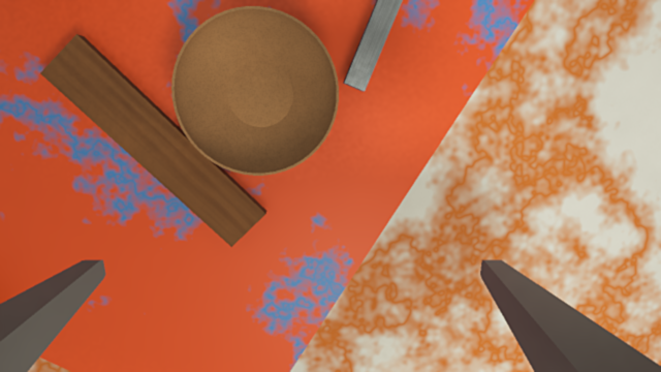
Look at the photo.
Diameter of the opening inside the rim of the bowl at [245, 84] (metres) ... 0.099
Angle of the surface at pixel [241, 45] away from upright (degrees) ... 53
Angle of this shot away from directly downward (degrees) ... 13
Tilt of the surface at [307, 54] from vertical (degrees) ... 44
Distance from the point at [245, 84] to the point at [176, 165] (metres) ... 0.073
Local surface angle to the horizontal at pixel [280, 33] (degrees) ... 46
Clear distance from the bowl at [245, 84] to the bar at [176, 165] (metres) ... 0.015
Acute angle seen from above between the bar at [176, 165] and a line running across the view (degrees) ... 46
